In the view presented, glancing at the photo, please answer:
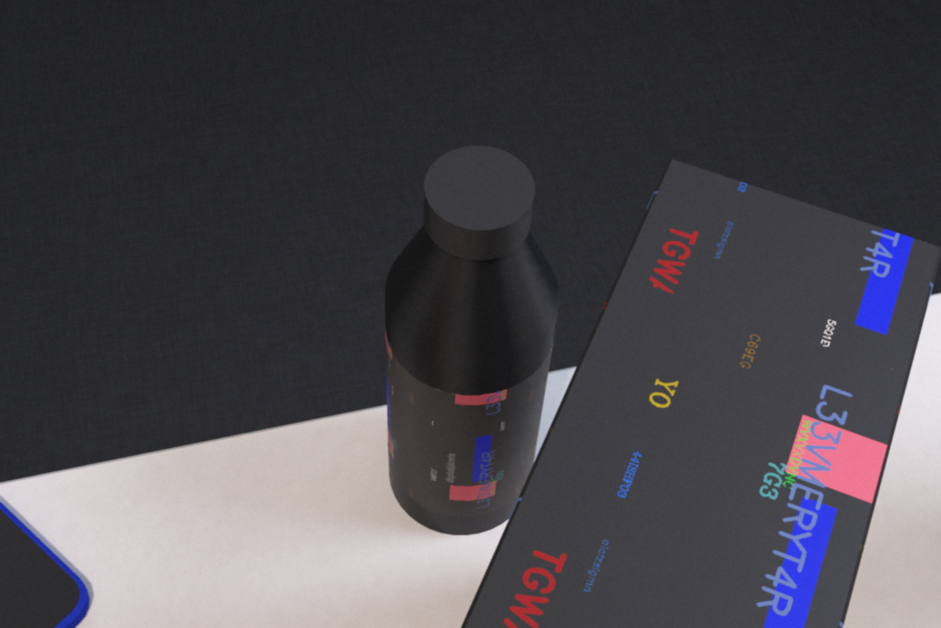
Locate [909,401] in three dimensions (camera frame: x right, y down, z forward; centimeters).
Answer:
(17.0, 3.4, 51.1)

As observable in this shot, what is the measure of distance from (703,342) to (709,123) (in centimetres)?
126.3

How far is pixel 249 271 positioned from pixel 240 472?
2.877 ft

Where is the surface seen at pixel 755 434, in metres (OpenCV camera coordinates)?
(0.055, 0.023, 0.252)

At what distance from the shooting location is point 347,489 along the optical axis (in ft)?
1.575

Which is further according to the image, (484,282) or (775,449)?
(484,282)

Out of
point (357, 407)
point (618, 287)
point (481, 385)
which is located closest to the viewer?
point (618, 287)

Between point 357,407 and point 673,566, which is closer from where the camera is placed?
point 673,566

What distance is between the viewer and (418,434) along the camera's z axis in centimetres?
42.2

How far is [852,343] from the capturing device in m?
0.265

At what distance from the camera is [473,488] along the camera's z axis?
44.2 cm

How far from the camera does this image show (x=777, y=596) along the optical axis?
23.3cm

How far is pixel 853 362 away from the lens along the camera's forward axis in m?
0.263

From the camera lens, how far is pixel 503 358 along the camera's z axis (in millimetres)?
381

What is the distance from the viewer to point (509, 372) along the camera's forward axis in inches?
15.26

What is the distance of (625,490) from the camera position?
0.244 meters

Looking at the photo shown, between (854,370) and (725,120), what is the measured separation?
1.268 meters

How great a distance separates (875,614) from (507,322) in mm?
187

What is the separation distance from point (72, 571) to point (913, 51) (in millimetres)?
1360

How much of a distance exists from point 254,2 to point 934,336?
1.195 meters

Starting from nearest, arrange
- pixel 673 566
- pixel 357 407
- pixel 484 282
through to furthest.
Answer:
1. pixel 673 566
2. pixel 484 282
3. pixel 357 407

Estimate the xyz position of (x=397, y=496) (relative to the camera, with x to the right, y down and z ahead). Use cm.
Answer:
(-2.6, 6.6, 47.5)
